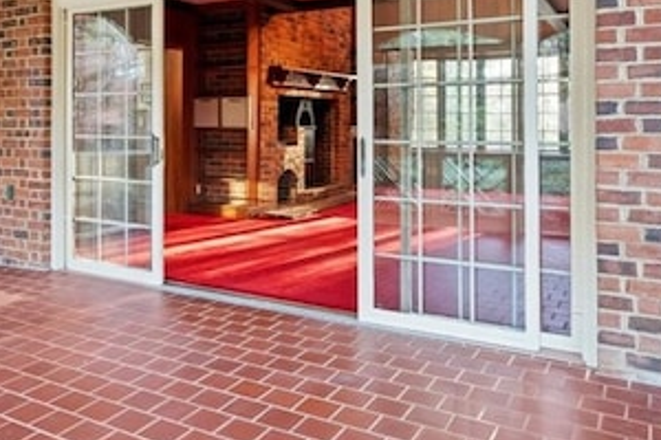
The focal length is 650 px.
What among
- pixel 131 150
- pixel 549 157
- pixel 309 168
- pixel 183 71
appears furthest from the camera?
pixel 309 168

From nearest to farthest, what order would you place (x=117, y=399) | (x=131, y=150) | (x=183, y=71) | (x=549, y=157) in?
(x=117, y=399), (x=549, y=157), (x=131, y=150), (x=183, y=71)

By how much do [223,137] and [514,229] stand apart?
6000 mm

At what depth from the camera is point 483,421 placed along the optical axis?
2835 mm

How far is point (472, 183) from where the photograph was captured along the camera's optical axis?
365 centimetres

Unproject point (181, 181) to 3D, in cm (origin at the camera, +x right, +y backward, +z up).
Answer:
(-210, -888, 55)

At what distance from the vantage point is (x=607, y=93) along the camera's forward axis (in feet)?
10.6

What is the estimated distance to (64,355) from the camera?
3.31 meters

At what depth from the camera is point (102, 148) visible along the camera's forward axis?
16.2ft

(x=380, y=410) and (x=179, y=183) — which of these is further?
(x=179, y=183)

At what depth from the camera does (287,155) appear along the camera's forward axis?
9.58 metres

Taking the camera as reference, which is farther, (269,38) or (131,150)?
(269,38)

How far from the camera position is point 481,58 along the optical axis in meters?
3.53

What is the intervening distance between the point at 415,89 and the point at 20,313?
279cm

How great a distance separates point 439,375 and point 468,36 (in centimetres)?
174

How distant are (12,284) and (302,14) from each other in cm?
653

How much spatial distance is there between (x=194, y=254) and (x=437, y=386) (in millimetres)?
3380

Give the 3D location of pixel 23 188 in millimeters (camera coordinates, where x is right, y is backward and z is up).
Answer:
(-2557, -5100, 261)

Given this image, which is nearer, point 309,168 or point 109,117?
point 109,117

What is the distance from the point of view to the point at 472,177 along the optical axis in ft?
12.0

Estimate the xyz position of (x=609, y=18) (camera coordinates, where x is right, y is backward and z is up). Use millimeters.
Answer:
(1278, -3179, 958)

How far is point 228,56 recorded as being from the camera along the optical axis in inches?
346

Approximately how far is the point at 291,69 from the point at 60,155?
498cm
